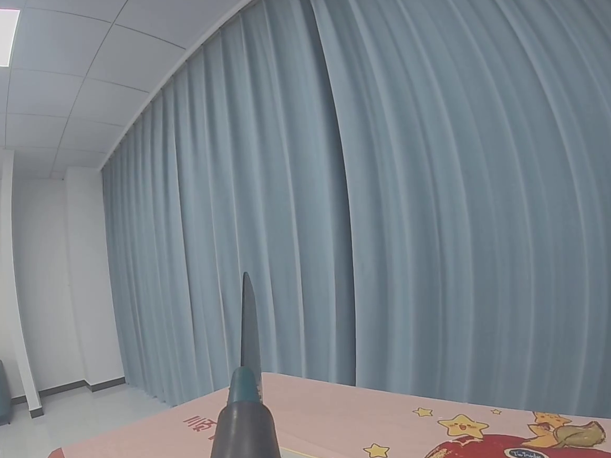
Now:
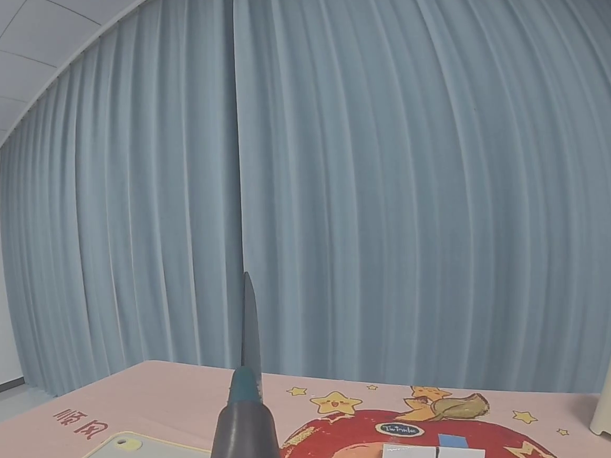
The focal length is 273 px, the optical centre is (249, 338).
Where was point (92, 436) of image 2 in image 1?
hidden
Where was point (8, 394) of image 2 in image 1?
[109, 391]
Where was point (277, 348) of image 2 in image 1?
[385, 365]
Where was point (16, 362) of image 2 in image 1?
[118, 363]
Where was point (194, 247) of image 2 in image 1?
[302, 261]
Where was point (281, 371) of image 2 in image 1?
[392, 389]
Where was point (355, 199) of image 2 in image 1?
[467, 212]
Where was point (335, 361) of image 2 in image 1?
[444, 380]
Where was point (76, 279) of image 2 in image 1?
[182, 290]
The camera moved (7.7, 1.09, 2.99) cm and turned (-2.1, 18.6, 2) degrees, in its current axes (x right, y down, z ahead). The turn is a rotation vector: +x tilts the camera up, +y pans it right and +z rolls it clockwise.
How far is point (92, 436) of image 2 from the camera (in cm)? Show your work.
Match in image 1: hidden, so can't triangulate
Depth: about 36.9 cm
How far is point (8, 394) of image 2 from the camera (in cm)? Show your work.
Match in image 1: (109, 391)
Lens distortion: too large to triangulate
Depth: about 231.5 cm
